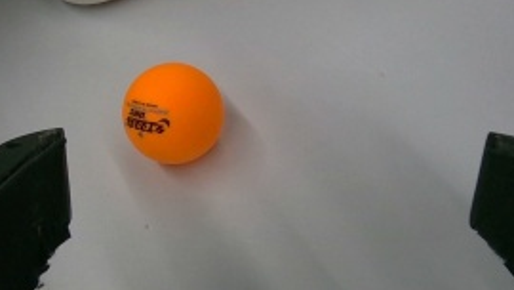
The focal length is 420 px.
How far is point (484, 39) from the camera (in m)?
0.20
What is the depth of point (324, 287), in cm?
14.0
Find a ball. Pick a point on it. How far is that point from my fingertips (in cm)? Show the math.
Where the fingertips would meet: pixel (260, 134), depth ≈ 11.2 cm
Ball: pixel (172, 113), depth ≈ 14.8 cm
Ahead = object depth − fingertip depth = 14.8 − 11.2 = 3.6 cm
Right of the fingertips ≈ -2.9 cm
Down from the fingertips ≈ -0.5 cm
Total distance = √(ahead² + right² + down²) = √(3.6² + (-2.9)² + (-0.5)²) = 4.6 cm
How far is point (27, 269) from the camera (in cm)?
6.2
